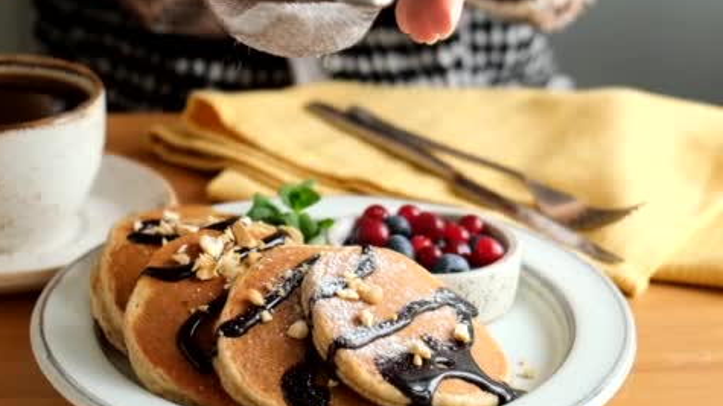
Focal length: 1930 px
### How much length does the white ceramic bowl at (477,280) have?
Options: 72.3 centimeters | 35.5 centimeters | 8.6 centimeters | 17.5 centimeters
8.6 centimeters

### The pancake at (402,336) vs the knife at (452,175), which is nearer the lens?
Options: the pancake | the knife
the pancake

### Identify whichever of the fork at (536,189) and the white ceramic bowl at (477,280) lies farther from the camera.
Options: the fork | the white ceramic bowl
the fork

### Tell me the actual length of the pancake at (402,336).
Options: 5.3 centimeters | 9.4 centimeters
9.4 centimeters

